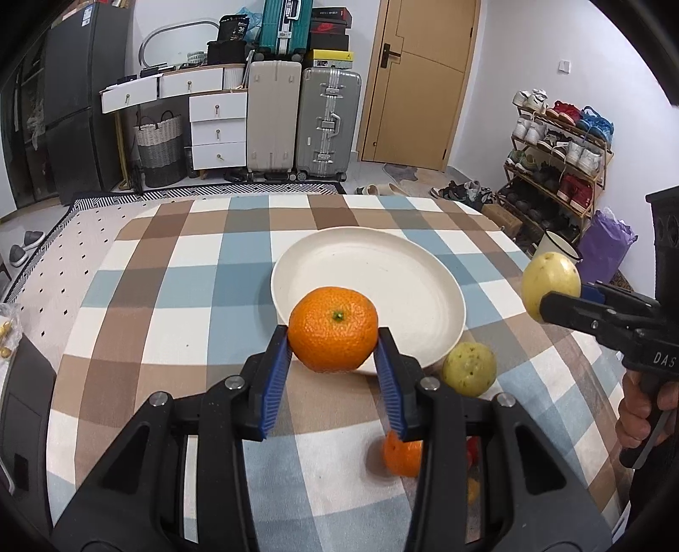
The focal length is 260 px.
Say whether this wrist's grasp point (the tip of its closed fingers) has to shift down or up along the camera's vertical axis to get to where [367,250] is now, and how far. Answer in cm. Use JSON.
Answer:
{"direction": "up", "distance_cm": 5.5}

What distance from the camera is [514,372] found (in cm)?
21.1

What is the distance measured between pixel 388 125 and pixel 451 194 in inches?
34.92

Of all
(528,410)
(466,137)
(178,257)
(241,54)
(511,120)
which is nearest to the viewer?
(528,410)

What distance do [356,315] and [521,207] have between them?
172.1cm

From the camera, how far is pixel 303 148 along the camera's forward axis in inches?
59.58

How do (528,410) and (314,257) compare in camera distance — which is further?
(314,257)

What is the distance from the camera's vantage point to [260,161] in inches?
59.64

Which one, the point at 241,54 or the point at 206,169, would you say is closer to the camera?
the point at 241,54

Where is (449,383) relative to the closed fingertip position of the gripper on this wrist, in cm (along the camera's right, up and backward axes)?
(9.2, -5.7, -4.5)

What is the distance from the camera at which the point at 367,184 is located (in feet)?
5.76

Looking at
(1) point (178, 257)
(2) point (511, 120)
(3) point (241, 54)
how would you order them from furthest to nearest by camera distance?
(2) point (511, 120) → (3) point (241, 54) → (1) point (178, 257)

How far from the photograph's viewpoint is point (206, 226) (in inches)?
13.31

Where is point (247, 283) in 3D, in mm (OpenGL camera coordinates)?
(-91, -18, -270)

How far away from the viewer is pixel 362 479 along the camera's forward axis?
0.446 ft

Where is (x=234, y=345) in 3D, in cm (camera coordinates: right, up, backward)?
(-8.5, -6.9, -21.0)

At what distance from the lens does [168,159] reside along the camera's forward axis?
1354 mm

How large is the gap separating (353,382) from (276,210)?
284 mm

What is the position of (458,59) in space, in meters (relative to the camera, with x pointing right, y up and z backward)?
(1.165, 1.907, -1.628)

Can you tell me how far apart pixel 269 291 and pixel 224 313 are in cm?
5.3

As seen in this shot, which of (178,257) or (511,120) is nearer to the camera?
(178,257)

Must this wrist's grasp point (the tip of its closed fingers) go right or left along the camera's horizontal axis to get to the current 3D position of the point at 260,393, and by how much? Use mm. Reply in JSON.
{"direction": "left", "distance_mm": 22}

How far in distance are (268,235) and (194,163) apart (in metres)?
1.46

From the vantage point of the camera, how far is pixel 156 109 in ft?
4.63

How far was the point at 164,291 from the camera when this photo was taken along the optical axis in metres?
0.24

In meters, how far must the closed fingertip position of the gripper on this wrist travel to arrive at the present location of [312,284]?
0.15

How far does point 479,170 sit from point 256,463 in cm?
254.9
